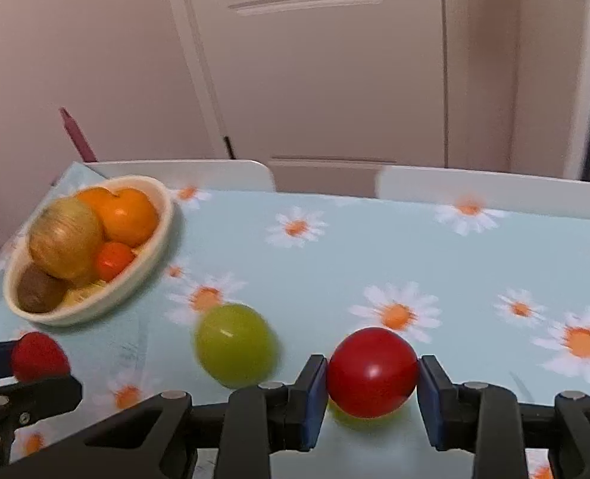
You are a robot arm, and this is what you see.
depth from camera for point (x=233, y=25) 1244 mm
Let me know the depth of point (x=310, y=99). 1336 mm
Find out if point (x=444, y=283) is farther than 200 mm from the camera yes
